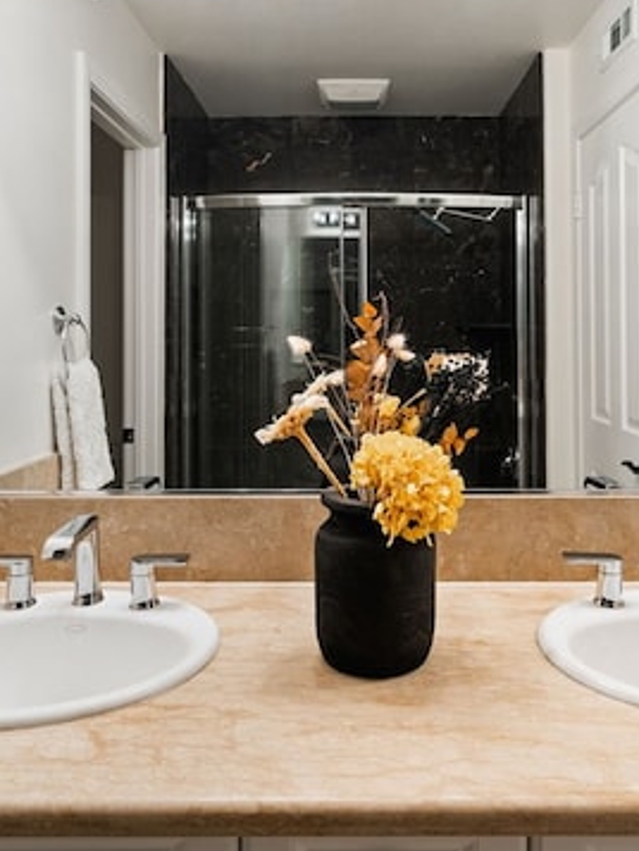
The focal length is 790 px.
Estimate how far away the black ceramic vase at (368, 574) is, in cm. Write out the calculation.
Opposite edges: (362, 500), (362, 679)
Physical size ≈ 23.5 cm
Size in the image = 679 − 500 = 179 px
Distance = focal length × physical size / size in the image = 790 × 23.5 / 179 = 103.7 cm
